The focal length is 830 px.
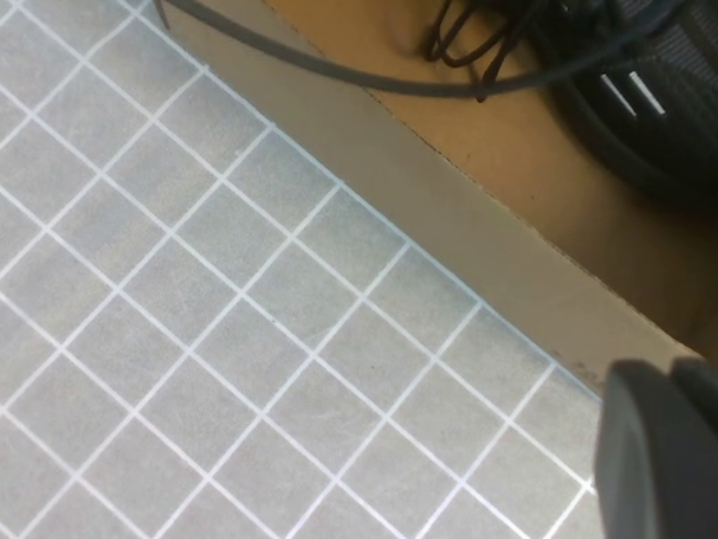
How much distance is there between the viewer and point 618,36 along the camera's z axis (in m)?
0.403

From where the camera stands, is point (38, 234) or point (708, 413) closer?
point (708, 413)

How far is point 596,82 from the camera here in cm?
42.0

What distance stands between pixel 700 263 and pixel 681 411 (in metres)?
0.372

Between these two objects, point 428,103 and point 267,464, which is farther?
point 428,103

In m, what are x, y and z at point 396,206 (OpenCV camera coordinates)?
(0.018, -0.031, 0.405)

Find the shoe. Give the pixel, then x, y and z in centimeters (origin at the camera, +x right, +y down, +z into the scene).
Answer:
(688, 75), at (15.8, -9.3, 40.9)

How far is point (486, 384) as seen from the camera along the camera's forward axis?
1.390ft

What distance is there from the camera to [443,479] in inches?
16.22

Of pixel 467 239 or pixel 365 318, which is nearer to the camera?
pixel 467 239

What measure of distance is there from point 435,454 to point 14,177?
255 millimetres

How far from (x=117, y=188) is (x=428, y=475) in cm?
21.4

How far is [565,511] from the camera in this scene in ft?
1.358

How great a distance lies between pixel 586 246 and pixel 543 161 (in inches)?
2.00

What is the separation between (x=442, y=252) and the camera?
417mm

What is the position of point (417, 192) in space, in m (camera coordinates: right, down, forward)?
(0.026, -0.034, 0.366)

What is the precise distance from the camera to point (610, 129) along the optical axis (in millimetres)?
436

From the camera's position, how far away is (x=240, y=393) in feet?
1.353
